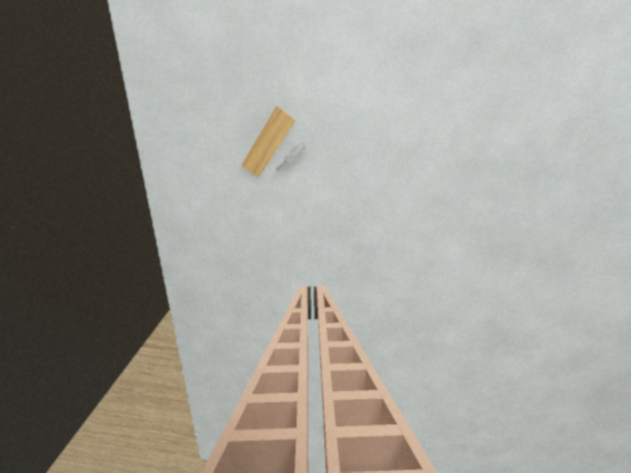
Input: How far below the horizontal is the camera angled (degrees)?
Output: Around 60°
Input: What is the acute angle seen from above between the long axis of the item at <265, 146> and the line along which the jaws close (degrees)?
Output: Around 53°
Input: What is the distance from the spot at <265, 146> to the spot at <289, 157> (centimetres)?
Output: Around 2.9 cm
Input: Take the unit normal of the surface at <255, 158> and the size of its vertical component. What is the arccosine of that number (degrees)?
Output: Around 0°
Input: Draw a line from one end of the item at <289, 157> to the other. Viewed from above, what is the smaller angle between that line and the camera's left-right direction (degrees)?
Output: Around 41°
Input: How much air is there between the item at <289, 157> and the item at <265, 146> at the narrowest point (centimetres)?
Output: Around 1.0 cm
